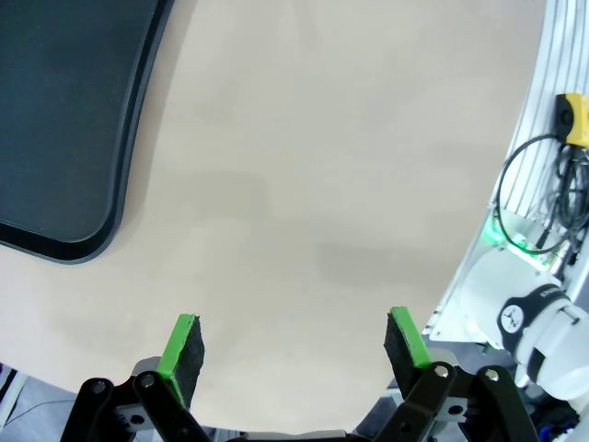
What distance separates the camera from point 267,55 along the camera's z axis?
0.208 meters

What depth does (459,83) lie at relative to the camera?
23.3 cm

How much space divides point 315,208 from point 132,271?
15.8 cm

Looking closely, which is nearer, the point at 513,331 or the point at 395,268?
the point at 395,268

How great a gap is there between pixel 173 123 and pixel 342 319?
221mm

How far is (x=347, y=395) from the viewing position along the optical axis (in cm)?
34.5

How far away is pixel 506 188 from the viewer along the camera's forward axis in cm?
42.8

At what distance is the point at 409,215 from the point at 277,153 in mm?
122

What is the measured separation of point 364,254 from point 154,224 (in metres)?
0.173

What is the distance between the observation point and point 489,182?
0.270 metres

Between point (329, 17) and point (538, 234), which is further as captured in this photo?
point (538, 234)

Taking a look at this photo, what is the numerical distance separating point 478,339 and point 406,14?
533mm

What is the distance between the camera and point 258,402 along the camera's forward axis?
12.98 inches

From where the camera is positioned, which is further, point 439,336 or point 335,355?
point 439,336

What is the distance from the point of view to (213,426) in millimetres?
340

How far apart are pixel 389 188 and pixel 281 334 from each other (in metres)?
0.162

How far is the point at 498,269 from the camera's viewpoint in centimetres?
42.4

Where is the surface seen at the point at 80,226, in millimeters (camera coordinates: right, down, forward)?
(-169, 0, 228)

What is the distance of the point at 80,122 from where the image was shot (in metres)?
0.200

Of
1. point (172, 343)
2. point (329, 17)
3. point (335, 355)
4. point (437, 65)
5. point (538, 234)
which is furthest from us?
point (538, 234)

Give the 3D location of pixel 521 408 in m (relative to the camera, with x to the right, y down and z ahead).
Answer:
(0.063, 0.050, 0.067)

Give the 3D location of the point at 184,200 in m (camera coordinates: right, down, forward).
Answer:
(-0.081, -0.020, 0.238)

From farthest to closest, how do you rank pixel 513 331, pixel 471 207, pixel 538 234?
pixel 538 234
pixel 513 331
pixel 471 207
